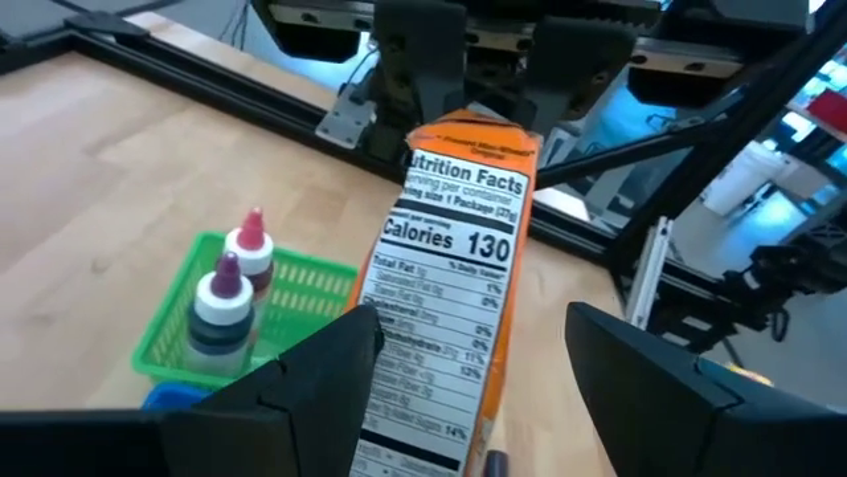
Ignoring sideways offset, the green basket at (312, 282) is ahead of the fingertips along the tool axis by 0.199 m.
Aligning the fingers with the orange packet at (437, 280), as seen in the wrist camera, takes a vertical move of 0.010 m up.
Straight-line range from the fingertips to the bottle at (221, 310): 0.155 m.
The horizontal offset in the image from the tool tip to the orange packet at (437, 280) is 0.008 m to the left.
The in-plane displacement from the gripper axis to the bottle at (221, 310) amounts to 0.114 m to the left and 0.050 m down.
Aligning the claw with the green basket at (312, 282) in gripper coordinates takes 0.098 m to the left and 0.085 m down.
